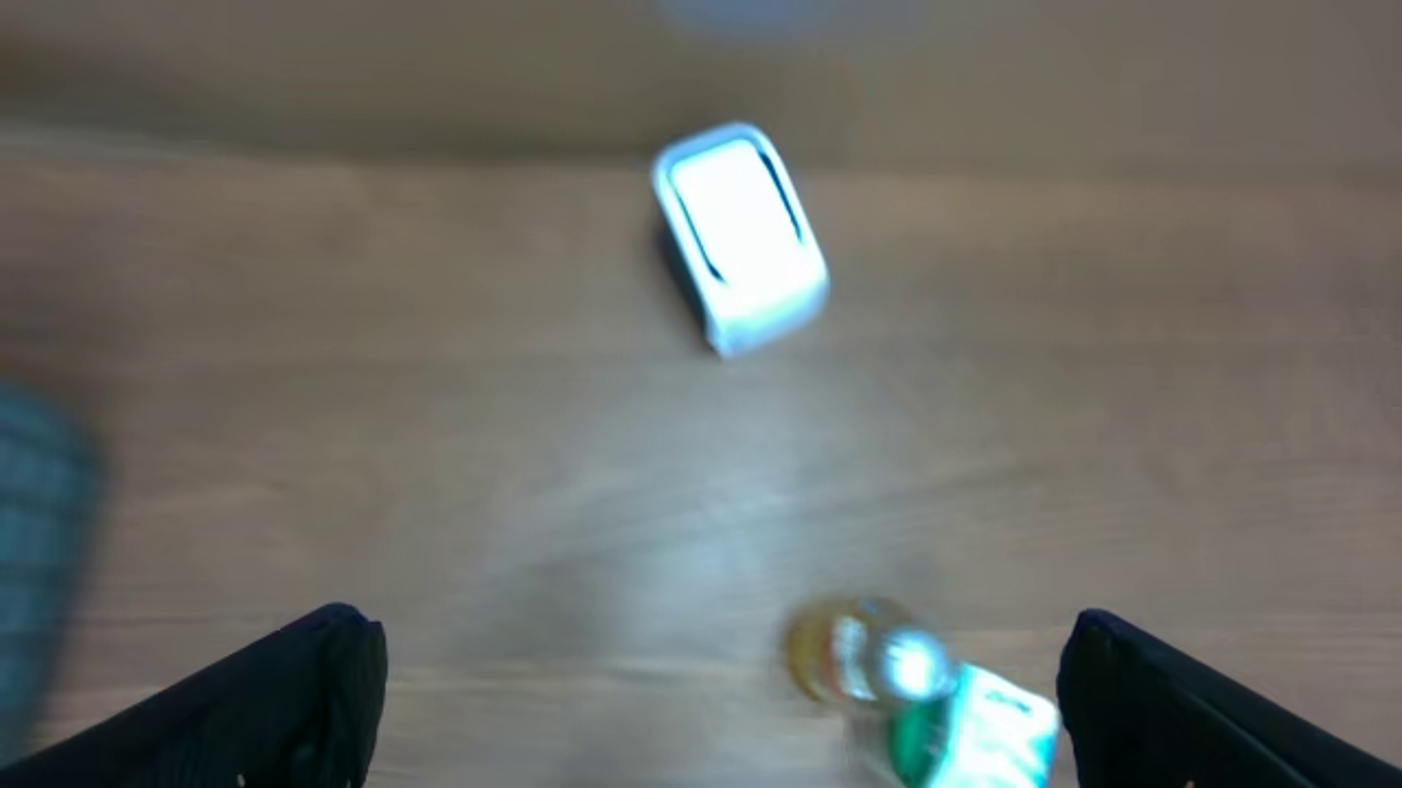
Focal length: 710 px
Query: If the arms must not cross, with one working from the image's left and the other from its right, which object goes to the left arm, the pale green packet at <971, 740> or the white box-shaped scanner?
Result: The white box-shaped scanner
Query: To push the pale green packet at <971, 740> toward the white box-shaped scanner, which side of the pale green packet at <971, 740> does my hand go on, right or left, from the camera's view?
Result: Right
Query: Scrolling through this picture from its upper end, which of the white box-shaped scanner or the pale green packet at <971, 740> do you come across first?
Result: The white box-shaped scanner
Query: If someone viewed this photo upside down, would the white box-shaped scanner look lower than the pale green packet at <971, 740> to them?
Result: Yes
